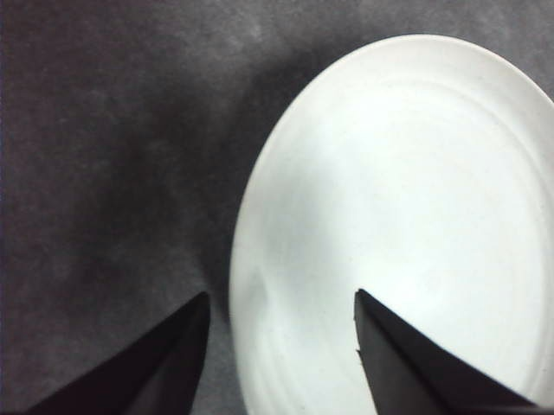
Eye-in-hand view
Question: I need to point straight at the white plate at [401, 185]. How much left/right, how much up/down? A rough figure will do. Tell me briefly.
Answer: Correction is 57 millimetres to the right and 14 millimetres up.

Question: how far is the white plate in front of gripper along the direction its pointing
A rough figure will do. Tell me briefly.
Answer: Estimated 80 millimetres.

